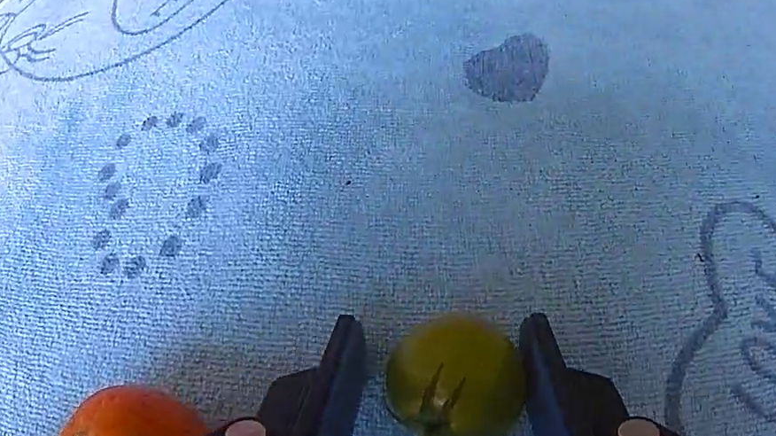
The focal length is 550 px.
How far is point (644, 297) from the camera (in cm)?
13.5
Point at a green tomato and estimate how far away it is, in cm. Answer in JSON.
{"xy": [454, 384], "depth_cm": 10.1}
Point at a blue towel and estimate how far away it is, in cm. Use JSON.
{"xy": [448, 138], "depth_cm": 17.1}
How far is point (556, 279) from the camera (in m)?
0.139
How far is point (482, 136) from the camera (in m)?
0.171
